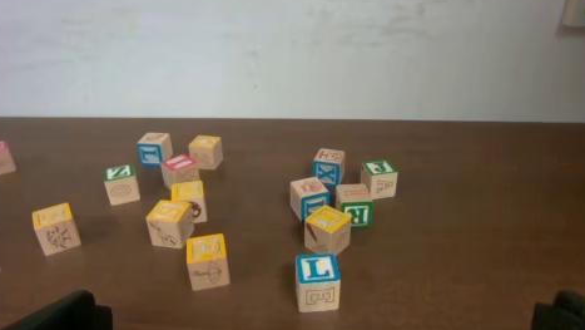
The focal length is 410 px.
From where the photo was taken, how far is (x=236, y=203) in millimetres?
440

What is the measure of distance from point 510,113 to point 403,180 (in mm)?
259

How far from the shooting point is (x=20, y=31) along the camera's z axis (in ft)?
1.95

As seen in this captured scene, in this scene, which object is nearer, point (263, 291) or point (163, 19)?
point (263, 291)

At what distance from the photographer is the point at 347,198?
0.40 metres

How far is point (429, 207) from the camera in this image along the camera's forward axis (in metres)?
0.43

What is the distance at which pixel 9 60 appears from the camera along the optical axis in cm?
61.8

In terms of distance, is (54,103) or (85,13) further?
(54,103)

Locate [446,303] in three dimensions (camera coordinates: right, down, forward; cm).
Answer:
(12.1, 10.8, 31.6)

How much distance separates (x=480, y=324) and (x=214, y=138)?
356 millimetres

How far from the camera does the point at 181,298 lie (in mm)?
325

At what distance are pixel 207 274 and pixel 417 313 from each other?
166mm

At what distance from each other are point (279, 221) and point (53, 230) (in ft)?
0.68

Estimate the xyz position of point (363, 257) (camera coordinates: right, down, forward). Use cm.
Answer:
(6.4, 8.3, 36.2)

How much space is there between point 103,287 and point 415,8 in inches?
19.52

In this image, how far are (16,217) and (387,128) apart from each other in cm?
47.7

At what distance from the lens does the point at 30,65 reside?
619mm

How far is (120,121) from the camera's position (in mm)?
643

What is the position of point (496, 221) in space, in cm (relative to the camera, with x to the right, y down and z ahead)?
(20.6, 5.7, 40.5)

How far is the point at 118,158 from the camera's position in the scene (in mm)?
535

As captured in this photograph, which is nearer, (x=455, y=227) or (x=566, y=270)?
(x=566, y=270)

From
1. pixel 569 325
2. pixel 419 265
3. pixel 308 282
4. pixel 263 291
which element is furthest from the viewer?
pixel 419 265

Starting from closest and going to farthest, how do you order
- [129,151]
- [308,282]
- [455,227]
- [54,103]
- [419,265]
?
[308,282]
[419,265]
[455,227]
[129,151]
[54,103]
